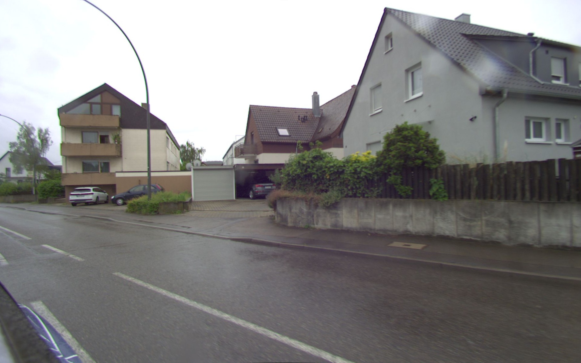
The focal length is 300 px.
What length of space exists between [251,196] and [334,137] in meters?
7.95

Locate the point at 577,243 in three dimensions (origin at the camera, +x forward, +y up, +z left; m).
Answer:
(5.72, -1.17, -5.52)

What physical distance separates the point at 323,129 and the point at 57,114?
24899 mm

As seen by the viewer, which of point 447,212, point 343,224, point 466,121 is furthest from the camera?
point 466,121

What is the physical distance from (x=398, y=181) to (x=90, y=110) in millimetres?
31400

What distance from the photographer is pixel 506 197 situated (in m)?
6.46

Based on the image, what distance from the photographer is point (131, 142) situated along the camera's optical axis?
3014 centimetres

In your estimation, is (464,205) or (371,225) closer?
(464,205)

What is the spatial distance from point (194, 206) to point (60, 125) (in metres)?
20.4

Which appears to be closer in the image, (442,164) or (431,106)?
(442,164)

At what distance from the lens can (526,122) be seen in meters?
9.89

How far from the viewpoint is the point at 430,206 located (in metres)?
7.30

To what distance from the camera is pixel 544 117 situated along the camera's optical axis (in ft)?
34.2

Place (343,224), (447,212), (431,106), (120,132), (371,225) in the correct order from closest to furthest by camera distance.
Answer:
1. (447,212)
2. (371,225)
3. (343,224)
4. (431,106)
5. (120,132)

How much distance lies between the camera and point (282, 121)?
28.6 metres

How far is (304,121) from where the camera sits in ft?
97.1

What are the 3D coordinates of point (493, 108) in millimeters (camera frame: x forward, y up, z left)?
(9393, 2178, -6465)

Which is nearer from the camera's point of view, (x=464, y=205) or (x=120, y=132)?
(x=464, y=205)

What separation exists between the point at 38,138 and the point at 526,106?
7194 cm

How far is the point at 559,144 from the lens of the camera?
1036cm

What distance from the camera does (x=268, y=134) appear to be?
2667cm

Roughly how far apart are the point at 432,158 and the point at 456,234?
71.0 inches

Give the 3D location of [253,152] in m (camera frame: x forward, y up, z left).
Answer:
(27.94, 2.57, 3.05)
